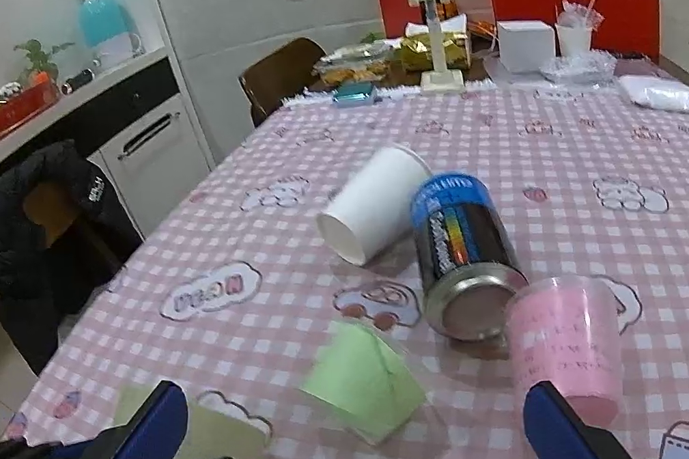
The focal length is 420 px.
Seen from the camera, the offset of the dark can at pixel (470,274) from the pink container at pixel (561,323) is 1.5 inches to the left, 1.0 inches up and 1.5 inches forward.
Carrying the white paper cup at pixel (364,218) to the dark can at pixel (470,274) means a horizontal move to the right in the frame.
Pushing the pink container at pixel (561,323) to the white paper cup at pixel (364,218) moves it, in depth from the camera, farther
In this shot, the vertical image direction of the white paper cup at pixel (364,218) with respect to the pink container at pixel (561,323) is up.
